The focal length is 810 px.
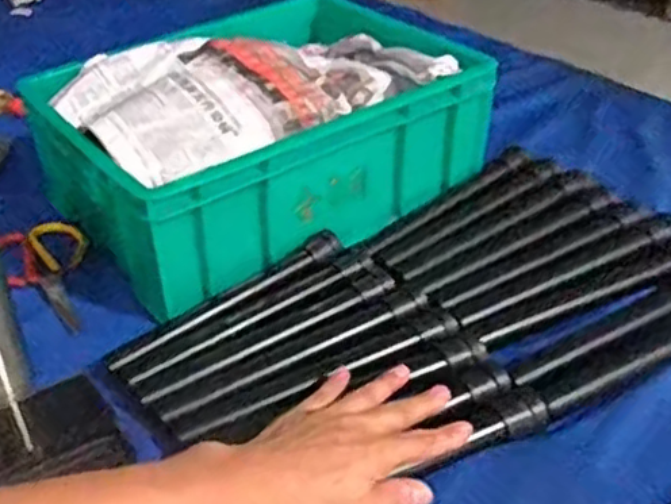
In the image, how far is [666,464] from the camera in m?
0.590

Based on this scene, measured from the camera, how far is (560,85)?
1.079 meters

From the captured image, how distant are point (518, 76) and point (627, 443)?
2.006 feet

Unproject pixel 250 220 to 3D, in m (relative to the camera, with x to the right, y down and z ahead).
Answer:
(-0.074, -0.027, 0.704)

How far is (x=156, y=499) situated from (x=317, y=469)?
10.5cm

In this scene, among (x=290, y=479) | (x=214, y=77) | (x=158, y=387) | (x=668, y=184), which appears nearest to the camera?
(x=290, y=479)

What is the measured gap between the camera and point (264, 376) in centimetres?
64.2

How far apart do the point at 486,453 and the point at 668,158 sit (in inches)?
19.96

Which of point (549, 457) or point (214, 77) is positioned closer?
point (549, 457)

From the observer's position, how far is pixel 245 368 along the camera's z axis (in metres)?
0.648

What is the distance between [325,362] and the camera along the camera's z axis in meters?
0.652

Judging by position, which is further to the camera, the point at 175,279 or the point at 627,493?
the point at 175,279

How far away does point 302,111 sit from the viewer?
2.503ft

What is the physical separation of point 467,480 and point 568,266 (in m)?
0.261

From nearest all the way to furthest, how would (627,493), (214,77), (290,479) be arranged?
(290,479), (627,493), (214,77)

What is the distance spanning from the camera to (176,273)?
2.233ft

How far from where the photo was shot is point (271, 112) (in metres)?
0.752

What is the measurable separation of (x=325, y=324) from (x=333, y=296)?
3.4cm

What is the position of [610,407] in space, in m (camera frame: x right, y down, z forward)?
(0.203, 0.116, 0.624)

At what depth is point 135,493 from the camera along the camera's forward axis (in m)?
0.431

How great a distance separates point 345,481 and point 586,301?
310 mm

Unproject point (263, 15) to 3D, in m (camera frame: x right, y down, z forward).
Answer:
(-0.087, -0.284, 0.966)

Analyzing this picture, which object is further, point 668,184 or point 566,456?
point 668,184
